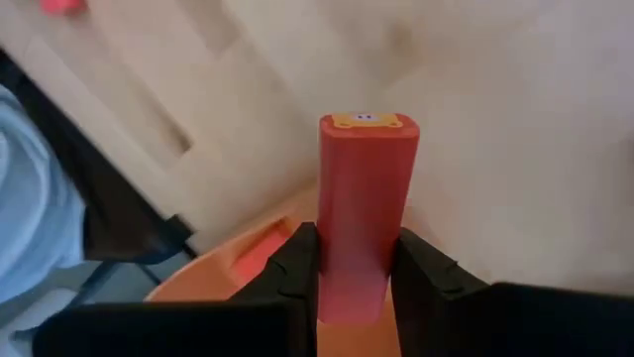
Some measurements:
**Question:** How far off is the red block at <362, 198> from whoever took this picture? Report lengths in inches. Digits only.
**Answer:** 3.2

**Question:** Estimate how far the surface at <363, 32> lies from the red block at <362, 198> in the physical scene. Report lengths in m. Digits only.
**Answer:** 0.126

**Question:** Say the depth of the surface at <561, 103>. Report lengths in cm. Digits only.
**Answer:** 16.2

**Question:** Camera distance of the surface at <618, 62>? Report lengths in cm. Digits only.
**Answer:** 14.7

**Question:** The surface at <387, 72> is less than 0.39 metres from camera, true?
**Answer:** yes

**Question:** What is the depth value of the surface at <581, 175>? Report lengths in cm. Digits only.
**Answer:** 17.5

